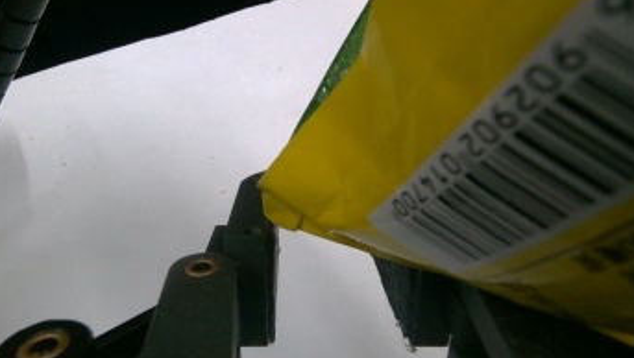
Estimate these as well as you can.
For my depth test, please say which of the bag at pixel x=477, y=102 and pixel x=119, y=67 is the farther object. If something is missing from the image, reply 'n/a'.
pixel x=119, y=67
depth of pixel x=24, y=323
Round it.
19 cm
Give me the range from the camera to pixel x=106, y=259. Round it.
22 cm
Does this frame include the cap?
no
